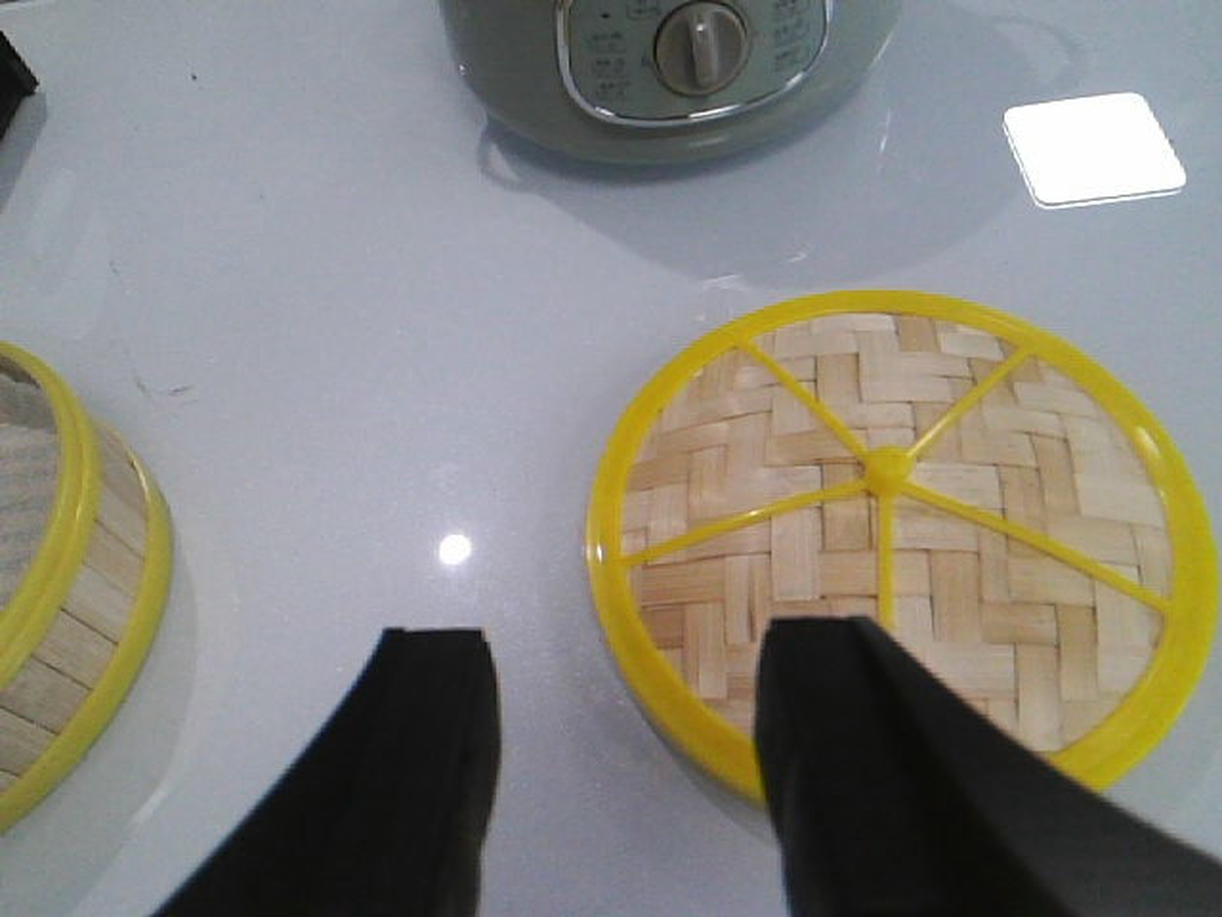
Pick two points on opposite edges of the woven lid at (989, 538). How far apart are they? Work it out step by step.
Real span ≈ 21.4 cm
Edges: (588, 551), (1207, 531)
Apparent span = √((1207 − 588)² + (551 − 531)²) = 619 px
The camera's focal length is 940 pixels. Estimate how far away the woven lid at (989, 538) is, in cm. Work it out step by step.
Distance from the camera = focal length × real span ÷ apparent span = 940 × 21.4 ÷ 619 = 32.5 cm
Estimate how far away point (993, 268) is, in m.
0.431
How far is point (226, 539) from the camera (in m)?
0.401
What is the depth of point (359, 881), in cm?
6.9
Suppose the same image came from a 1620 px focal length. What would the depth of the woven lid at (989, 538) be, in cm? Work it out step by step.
Distance from the camera = focal length × real span ÷ apparent span = 1620 × 21.4 ÷ 619 = 56.0 cm
